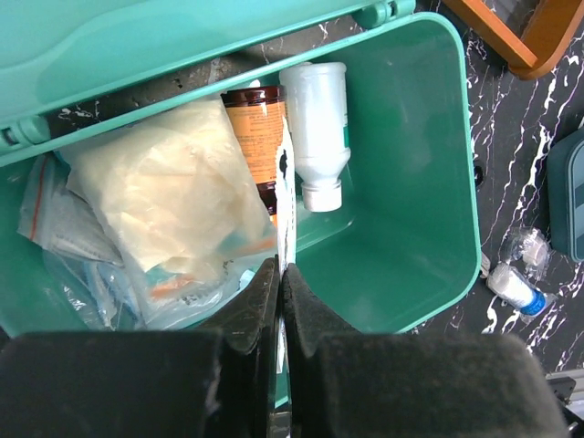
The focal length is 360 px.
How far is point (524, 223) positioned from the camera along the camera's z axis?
40.5 centimetres

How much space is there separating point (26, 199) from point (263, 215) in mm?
110

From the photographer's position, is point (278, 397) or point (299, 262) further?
point (299, 262)

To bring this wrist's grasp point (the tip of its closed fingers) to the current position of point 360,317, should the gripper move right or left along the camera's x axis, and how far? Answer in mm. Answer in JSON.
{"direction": "right", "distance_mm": 48}

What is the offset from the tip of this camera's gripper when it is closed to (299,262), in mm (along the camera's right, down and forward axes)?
(13, 15, 144)

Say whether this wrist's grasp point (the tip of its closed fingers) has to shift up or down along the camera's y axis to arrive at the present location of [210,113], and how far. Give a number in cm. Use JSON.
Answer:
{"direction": "up", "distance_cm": 7.3}

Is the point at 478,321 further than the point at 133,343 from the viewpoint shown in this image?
Yes

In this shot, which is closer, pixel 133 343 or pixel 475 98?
pixel 133 343

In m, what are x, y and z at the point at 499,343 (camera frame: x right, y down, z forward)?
(0.020, 0.012, 0.033)

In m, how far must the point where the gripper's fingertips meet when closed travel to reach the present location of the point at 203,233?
0.056

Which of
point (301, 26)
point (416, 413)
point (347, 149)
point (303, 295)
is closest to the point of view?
point (416, 413)

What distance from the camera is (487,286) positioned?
1.358 ft

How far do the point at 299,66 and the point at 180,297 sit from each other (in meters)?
0.154

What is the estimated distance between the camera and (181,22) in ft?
0.419

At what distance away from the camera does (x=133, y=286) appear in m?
0.184

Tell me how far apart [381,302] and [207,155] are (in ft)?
0.450

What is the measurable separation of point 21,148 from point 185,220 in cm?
8.0

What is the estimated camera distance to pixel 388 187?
0.257m

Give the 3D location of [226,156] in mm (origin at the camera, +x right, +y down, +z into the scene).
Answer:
(-30, -33, 184)

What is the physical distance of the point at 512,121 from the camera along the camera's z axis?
351 mm

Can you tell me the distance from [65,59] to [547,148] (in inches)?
17.45

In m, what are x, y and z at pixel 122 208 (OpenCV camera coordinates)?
(-0.077, -0.006, 0.169)

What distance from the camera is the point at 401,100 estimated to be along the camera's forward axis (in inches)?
8.01

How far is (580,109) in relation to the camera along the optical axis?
38.3 cm

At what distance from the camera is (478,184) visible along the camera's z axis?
35.4cm

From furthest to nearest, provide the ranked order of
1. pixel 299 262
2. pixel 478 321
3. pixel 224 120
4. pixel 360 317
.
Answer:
1. pixel 478 321
2. pixel 299 262
3. pixel 360 317
4. pixel 224 120

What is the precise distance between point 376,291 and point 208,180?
13.0 centimetres
